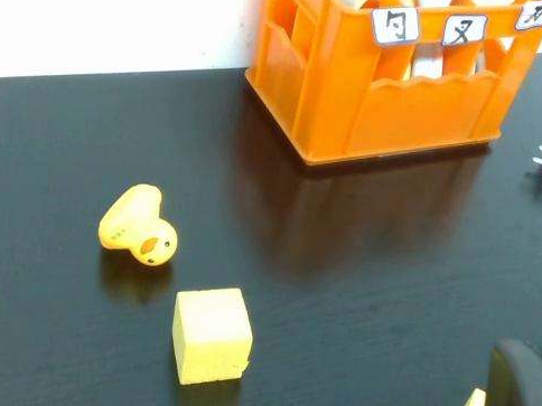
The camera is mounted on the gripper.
The depth of the holder at (417,97) is 0.529 m.
Measured in 3D, the distance from the point at (510,43) to the holder at (417,97) is 0.098 m.
Along the camera's viewing axis, the point at (338,380) is 0.385 m out.
Of the point at (108,39) and the point at (1,195), the camera is farther from the point at (108,39).
The point at (510,43) has a depth from the camera of 0.557 m.
The camera depth at the point at (376,119) is 0.529 m.
From the lens, the point at (202,86) is about 0.602 m away.
